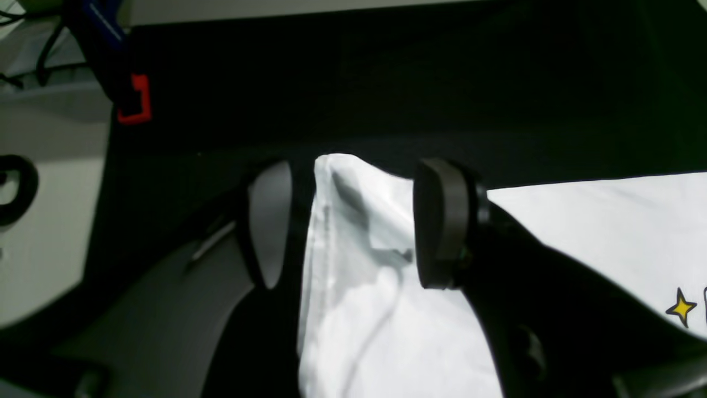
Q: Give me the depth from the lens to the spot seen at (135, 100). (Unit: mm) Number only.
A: 311
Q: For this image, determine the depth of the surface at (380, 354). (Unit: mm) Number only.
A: 220
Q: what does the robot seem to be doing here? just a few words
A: handling or folding fabric
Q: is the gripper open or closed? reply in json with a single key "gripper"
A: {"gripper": "open"}
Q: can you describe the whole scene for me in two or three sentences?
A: a gripper with two dark fingers is held over a piece of white cloth lying on a black surface. the cloth has a fold near the fingers and a small yellow star printed on the right side. at the upper left there's a dark blue and black object with a red part at its end, next to a pale surface.
